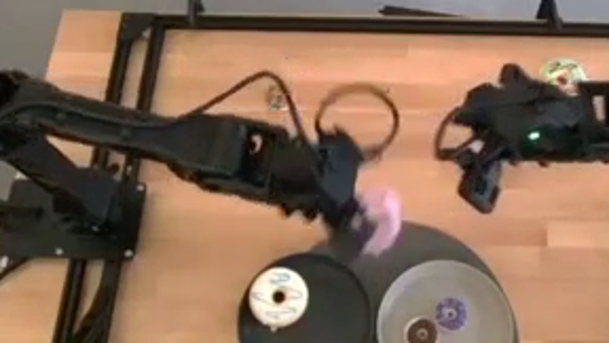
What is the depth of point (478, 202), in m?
0.76
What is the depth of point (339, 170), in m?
0.70
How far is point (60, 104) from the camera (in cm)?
65.7
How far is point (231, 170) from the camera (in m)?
0.68
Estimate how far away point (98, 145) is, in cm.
67.4
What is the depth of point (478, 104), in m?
0.74
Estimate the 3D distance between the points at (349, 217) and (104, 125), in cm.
28.2
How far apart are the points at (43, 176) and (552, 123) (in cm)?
59.5
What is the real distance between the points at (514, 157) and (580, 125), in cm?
11.2
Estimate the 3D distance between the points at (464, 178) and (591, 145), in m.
0.16
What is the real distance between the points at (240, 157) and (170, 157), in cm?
6.8
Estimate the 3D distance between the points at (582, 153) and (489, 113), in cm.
10.7
